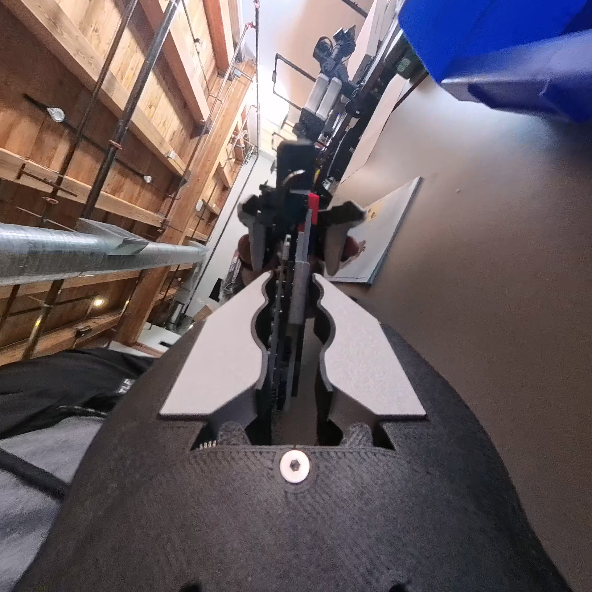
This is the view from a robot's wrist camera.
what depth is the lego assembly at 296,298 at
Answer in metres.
0.132m
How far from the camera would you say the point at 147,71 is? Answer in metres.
2.733m
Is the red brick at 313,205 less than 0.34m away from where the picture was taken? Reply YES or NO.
YES
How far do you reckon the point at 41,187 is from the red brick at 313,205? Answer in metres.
3.526m
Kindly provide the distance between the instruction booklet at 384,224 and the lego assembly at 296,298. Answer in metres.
0.212m
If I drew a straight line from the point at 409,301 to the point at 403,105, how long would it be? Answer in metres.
0.438m
